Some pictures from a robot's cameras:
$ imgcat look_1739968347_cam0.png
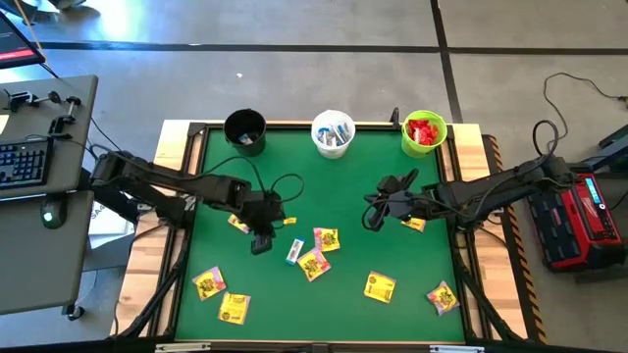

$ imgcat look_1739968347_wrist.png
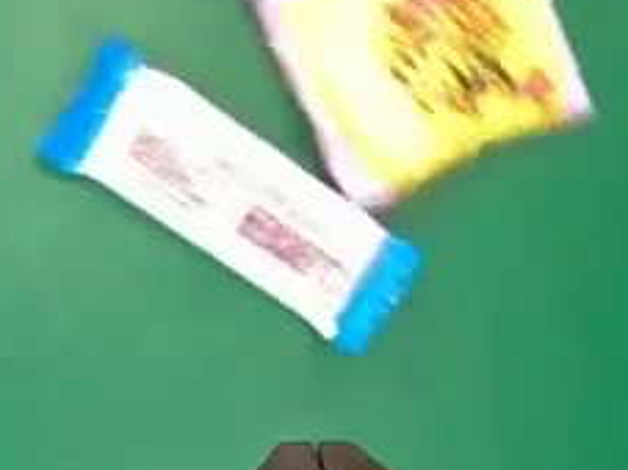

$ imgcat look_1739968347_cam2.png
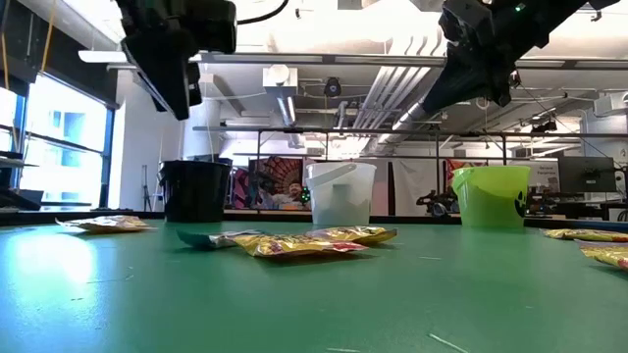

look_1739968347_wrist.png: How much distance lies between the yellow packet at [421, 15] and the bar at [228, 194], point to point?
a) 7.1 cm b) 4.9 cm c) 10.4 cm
a
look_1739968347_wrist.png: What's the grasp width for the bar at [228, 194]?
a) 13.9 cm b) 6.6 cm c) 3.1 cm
c
